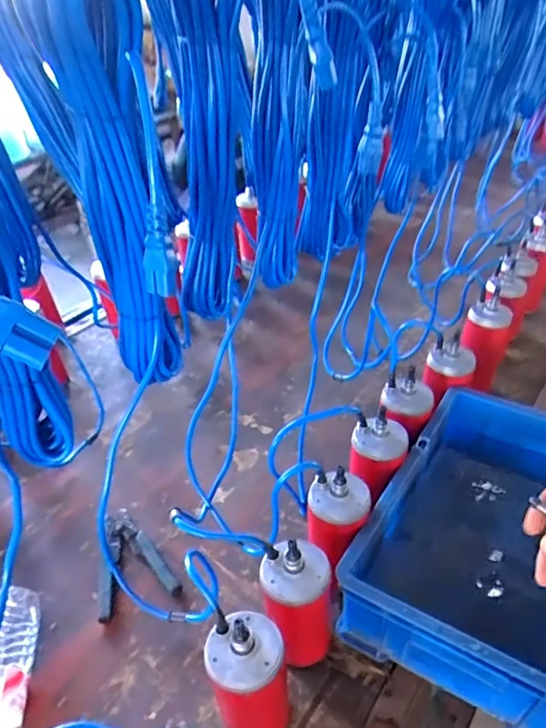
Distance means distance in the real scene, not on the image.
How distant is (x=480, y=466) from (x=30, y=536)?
27.87 inches

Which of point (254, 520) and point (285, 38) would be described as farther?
point (254, 520)

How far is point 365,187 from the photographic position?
750 millimetres

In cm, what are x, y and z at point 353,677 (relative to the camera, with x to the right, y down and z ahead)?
(9.9, 38.6, 56.6)

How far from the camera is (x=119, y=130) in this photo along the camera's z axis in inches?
16.57

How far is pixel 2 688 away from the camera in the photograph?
0.529 m

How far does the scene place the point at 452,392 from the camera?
2.518 feet

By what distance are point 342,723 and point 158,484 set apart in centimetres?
46.6

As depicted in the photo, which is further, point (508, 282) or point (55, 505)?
point (508, 282)

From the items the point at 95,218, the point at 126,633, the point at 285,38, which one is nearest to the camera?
the point at 95,218

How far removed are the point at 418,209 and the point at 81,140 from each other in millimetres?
1388

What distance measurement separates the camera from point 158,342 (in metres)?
0.543

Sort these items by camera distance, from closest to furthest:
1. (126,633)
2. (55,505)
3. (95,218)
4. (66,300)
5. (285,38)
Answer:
1. (95,218)
2. (285,38)
3. (126,633)
4. (55,505)
5. (66,300)

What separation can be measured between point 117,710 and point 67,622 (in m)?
0.141

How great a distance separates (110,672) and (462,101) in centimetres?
102.1

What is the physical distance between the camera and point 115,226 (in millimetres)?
463

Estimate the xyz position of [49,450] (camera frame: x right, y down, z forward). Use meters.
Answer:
(-0.214, 0.087, 0.492)

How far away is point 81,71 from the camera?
0.393m

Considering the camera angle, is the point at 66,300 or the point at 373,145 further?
the point at 66,300

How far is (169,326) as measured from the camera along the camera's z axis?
558 millimetres

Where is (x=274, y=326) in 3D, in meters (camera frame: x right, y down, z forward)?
(0.008, -0.078, 1.222)

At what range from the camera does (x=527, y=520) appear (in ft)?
1.499

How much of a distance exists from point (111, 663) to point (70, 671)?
4.7 cm
